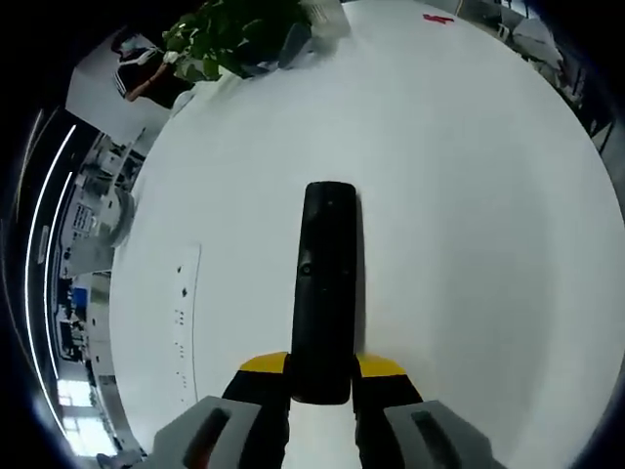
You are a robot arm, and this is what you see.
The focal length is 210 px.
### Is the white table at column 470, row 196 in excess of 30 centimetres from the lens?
nope

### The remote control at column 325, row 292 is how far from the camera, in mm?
121

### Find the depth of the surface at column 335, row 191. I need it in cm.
13.6

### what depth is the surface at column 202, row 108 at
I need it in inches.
14.8

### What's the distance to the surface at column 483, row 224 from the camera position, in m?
0.119

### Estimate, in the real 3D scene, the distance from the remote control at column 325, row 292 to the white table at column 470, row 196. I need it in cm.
13.1

